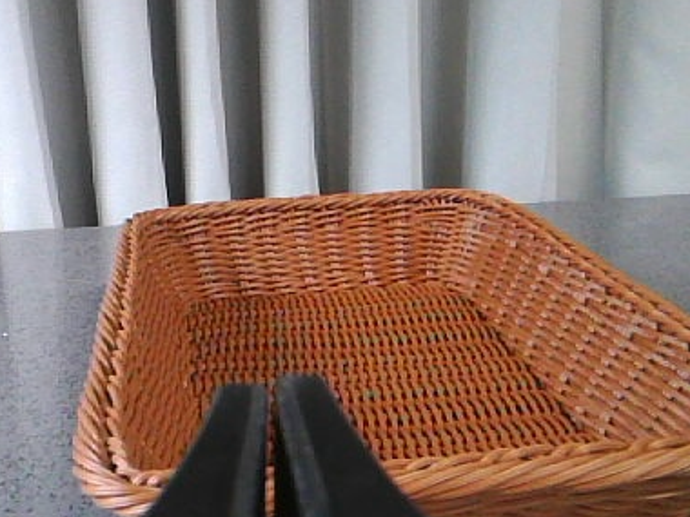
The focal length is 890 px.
If you stretched a string from the spot at [305, 316] straight to the spot at [167, 303], how long would it be? (in inches) Answer: Around 3.2 in
For this image, determine the depth of the spot at [591, 184]. (in inches) Answer: Around 31.7 in
Compute the depth of the spot at [514, 278] in camera coordinates. (in inches) Answer: Around 19.8 in
For this image, determine the depth of the spot at [40, 497]. (in inches) Answer: Around 14.3 in
Tell me the distance from the viewpoint to the spot at [443, 229]. (in inches) Answer: Around 22.6 in
